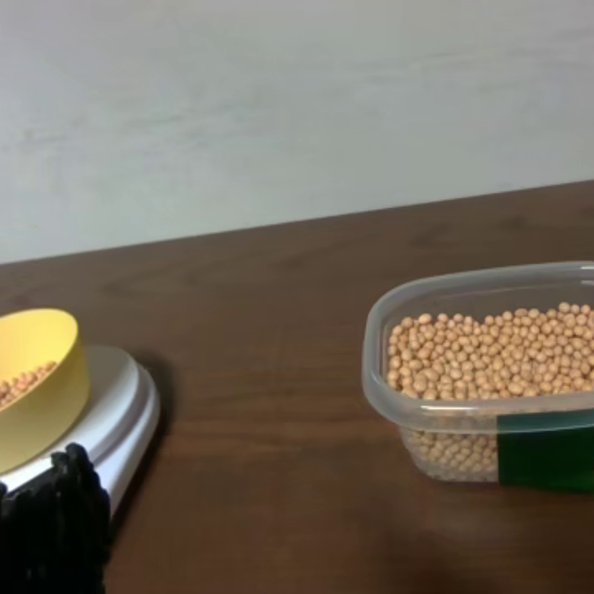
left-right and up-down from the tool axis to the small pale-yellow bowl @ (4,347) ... 9.6 inches left, then 4.6 inches down
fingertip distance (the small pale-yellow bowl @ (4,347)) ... 14.4 inches
